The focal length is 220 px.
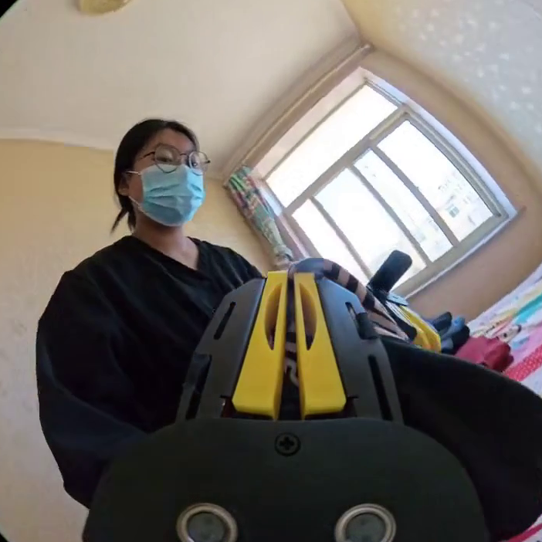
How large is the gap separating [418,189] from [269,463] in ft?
7.037

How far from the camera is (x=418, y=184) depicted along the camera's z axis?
5.132ft

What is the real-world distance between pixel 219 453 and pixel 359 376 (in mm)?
48

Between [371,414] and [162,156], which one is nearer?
[371,414]

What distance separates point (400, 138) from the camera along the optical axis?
161.0cm

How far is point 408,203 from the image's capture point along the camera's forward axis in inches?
63.71

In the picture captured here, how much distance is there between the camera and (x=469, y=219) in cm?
132.1

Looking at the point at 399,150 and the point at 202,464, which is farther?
the point at 399,150

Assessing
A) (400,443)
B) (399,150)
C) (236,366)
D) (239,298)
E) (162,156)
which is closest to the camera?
(400,443)

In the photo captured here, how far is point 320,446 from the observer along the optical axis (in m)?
0.042

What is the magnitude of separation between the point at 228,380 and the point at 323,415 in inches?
1.28

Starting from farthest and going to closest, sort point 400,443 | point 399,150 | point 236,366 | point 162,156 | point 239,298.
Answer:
point 399,150 → point 162,156 → point 239,298 → point 236,366 → point 400,443

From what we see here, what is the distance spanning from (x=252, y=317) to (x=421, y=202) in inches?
80.99

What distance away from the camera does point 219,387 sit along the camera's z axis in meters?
0.062

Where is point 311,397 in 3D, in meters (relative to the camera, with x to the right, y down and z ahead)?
(0.012, 0.039, 0.059)

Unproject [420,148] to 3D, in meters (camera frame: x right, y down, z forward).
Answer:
(1.356, -1.140, 1.513)

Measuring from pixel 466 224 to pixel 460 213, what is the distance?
0.350 ft

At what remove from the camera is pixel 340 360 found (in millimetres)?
68

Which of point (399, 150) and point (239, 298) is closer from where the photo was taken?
point (239, 298)

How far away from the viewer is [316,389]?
61mm

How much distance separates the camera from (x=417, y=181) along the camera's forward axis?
156.7 cm

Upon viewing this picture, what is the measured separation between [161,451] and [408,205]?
210.3 cm

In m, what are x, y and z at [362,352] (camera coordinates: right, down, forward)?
(0.033, 0.029, 0.070)
